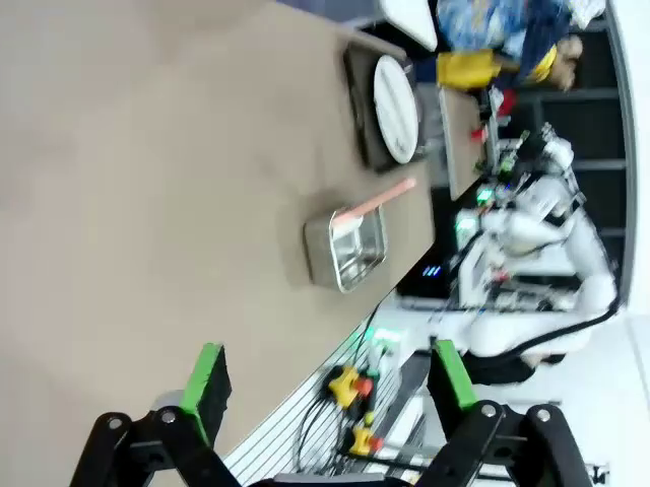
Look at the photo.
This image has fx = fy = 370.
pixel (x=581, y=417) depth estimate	240 centimetres
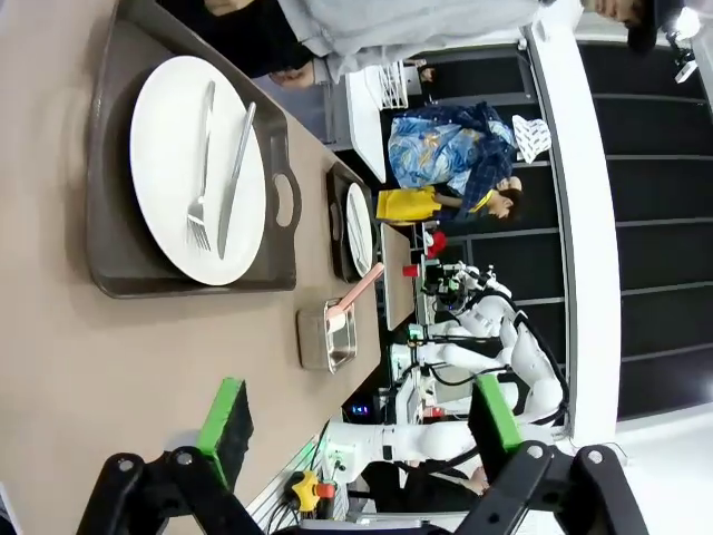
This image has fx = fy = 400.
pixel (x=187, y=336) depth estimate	39 centimetres
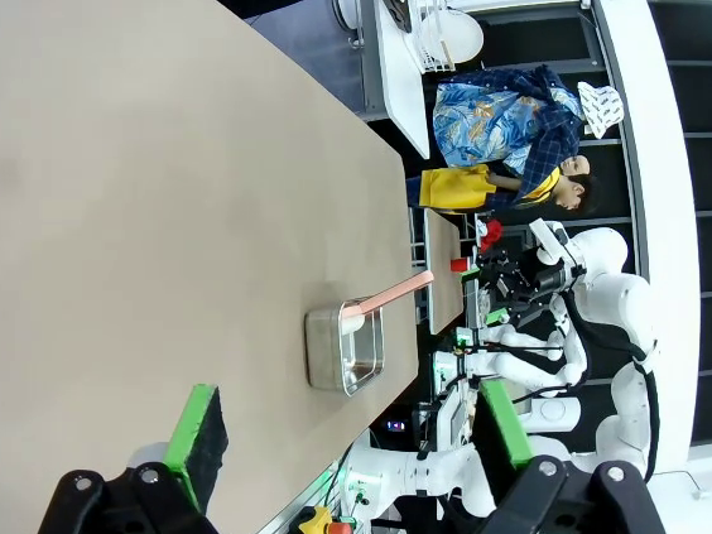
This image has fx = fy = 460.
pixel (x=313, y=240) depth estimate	64 centimetres
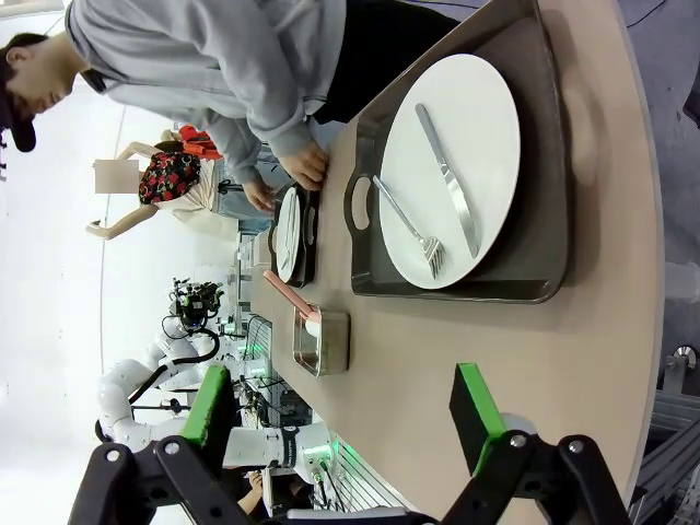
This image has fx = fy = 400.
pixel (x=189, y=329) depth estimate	127 centimetres
